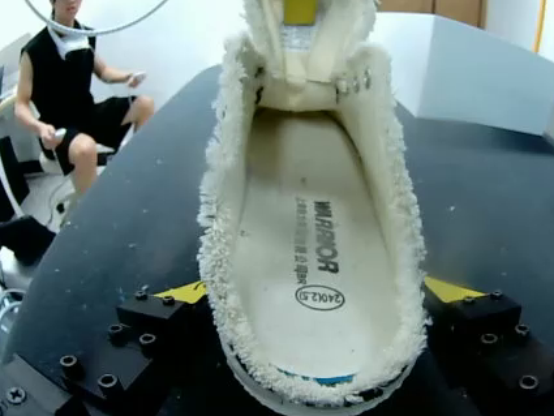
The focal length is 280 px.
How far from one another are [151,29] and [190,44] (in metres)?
0.28

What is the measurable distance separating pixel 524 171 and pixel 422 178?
15.2 cm

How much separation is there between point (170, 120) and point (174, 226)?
0.652ft

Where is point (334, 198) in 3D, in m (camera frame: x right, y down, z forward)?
(0.027, -0.004, 0.130)

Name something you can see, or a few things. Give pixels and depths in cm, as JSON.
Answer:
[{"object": "insole", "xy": [314, 226], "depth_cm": 12.1}]

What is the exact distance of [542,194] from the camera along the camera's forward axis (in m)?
0.18

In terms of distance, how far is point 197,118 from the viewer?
0.31 m

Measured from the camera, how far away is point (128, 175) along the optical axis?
0.21m

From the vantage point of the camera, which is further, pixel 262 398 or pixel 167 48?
pixel 167 48

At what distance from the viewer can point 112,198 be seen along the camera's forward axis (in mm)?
189

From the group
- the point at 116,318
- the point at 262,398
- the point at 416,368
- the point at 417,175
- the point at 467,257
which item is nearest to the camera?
the point at 262,398

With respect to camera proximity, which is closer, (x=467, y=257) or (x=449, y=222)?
(x=467, y=257)

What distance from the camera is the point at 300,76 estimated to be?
15.1cm

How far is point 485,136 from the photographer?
0.923 ft

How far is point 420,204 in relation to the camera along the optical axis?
178mm

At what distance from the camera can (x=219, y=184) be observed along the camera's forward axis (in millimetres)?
91

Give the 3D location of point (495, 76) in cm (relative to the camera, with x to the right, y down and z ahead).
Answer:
(30.2, -18.2, 26.3)

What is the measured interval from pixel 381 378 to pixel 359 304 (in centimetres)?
3.4
